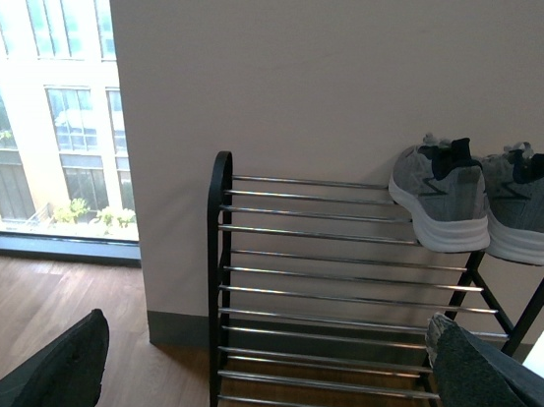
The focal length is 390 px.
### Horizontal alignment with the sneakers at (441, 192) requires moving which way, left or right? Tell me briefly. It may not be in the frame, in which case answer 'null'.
For alignment with the sneakers at (441, 192), the direction of travel is right.

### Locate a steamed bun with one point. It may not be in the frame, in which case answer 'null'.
null

